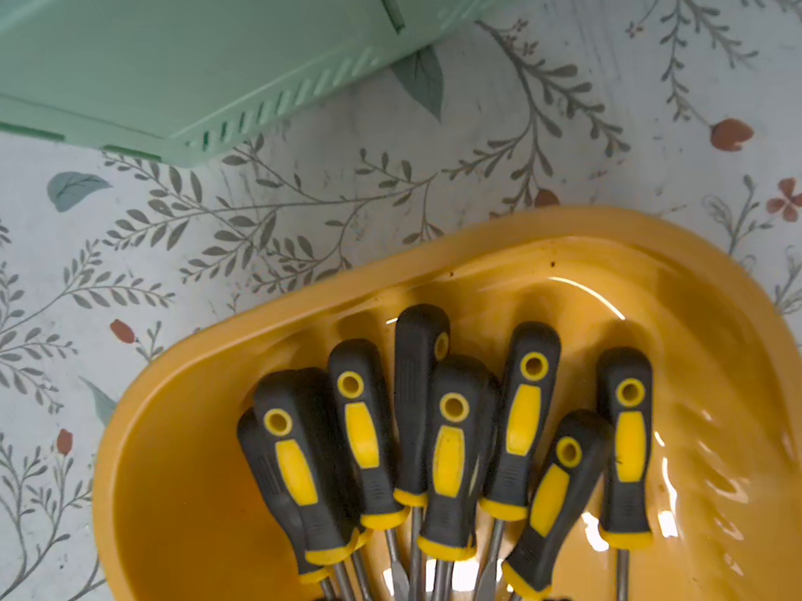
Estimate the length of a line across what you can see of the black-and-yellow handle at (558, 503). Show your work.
Actual span ≈ 6.4 cm
Opposite edges: (521, 595), (596, 414)
Span in pixels = √((596 − 521)² + (595 − 414)²) = 196 px
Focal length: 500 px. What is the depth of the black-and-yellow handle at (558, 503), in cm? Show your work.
Depth = focal length × actual span / span in pixels = 500 × 6.4 / 196 = 16.3 cm
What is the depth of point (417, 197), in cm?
16.6
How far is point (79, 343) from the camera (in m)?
0.186
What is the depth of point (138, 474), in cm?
12.8
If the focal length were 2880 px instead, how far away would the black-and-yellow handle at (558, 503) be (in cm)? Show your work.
Depth = focal length × actual span / span in pixels = 2880 × 6.4 / 196 = 94.0 cm
